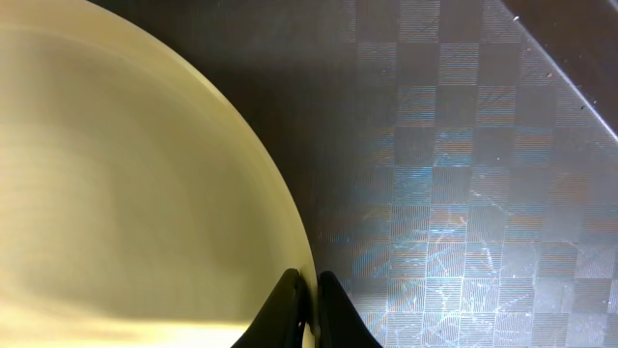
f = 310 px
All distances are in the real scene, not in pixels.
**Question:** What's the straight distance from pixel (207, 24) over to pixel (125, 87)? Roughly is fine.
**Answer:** around 3 centimetres

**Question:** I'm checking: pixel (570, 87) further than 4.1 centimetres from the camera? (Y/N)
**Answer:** Y

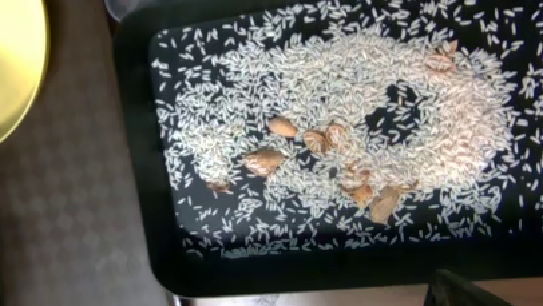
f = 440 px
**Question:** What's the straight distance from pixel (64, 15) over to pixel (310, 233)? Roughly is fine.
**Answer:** around 23 centimetres

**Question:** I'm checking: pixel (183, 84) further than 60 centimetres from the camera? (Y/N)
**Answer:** N

